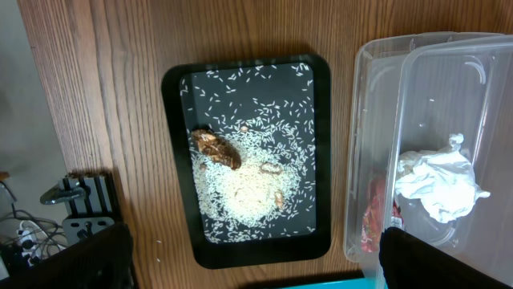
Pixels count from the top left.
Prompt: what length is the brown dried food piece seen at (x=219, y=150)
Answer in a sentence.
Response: In real life, the brown dried food piece seen at (x=219, y=150) is about 7.6 cm long.

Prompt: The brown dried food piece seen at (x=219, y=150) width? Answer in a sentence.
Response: For the brown dried food piece seen at (x=219, y=150), the width is 2.9 cm.

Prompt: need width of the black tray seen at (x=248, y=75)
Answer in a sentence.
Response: The width of the black tray seen at (x=248, y=75) is 20.5 cm.

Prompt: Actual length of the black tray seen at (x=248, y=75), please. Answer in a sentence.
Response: A ruler laid along the black tray seen at (x=248, y=75) would read about 28.8 cm.

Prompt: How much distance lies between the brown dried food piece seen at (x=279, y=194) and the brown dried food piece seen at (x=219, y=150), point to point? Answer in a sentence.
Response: The direct distance between the brown dried food piece seen at (x=279, y=194) and the brown dried food piece seen at (x=219, y=150) works out to 10.7 cm.

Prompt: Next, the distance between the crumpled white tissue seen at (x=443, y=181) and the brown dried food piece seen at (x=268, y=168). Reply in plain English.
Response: Straight-line distance, the crumpled white tissue seen at (x=443, y=181) to the brown dried food piece seen at (x=268, y=168): 21.3 cm.

